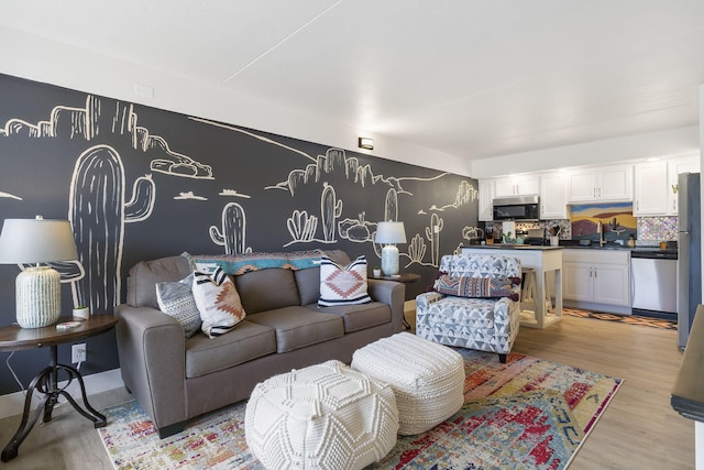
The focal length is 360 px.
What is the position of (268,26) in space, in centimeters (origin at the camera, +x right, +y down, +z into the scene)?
(-53, -134, 232)

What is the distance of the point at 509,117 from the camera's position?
160 inches

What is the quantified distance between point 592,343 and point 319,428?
3373mm

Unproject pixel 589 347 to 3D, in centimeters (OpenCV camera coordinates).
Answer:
(234, 111, 356)

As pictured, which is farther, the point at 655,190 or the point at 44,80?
the point at 655,190

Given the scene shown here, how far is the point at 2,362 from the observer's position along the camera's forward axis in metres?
2.31

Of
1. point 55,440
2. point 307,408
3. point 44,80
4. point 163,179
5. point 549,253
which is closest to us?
point 307,408

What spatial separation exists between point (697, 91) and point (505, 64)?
6.75ft

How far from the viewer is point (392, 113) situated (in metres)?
3.99

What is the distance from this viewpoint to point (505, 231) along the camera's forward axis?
6203 millimetres

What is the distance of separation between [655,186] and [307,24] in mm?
5084

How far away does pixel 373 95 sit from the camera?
346 cm

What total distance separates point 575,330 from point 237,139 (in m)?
4.25

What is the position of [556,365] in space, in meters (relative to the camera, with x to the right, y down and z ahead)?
(1.73, 1.11, 3.06)

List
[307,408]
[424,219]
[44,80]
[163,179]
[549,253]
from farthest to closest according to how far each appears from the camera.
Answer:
1. [424,219]
2. [549,253]
3. [163,179]
4. [44,80]
5. [307,408]

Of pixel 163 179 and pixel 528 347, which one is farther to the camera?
pixel 528 347

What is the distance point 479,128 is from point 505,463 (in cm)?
376

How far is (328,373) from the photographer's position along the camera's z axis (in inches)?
74.2

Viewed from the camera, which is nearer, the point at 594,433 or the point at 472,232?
the point at 594,433

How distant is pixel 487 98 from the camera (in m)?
3.54

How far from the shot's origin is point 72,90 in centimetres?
256

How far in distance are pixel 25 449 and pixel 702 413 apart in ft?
9.36

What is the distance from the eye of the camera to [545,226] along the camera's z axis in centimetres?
608
